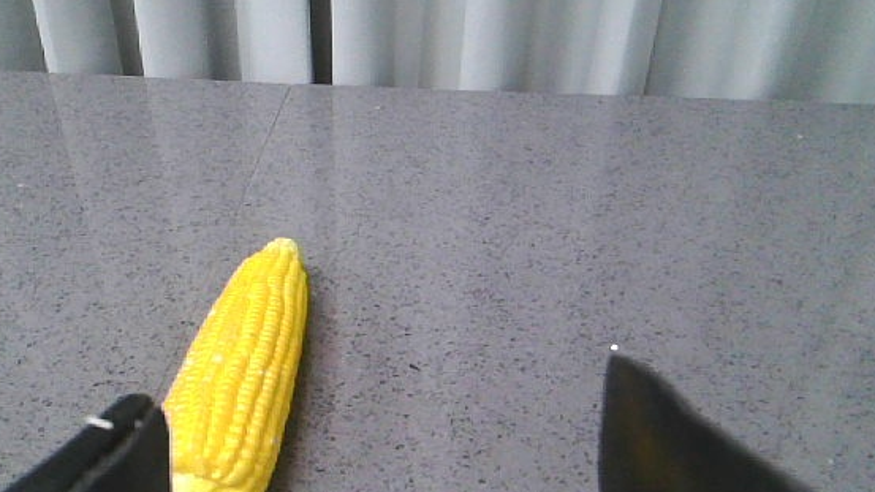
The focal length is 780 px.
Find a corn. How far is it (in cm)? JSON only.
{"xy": [227, 407], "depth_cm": 30.8}
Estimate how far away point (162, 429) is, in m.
0.11
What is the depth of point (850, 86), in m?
0.68
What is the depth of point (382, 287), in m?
0.45
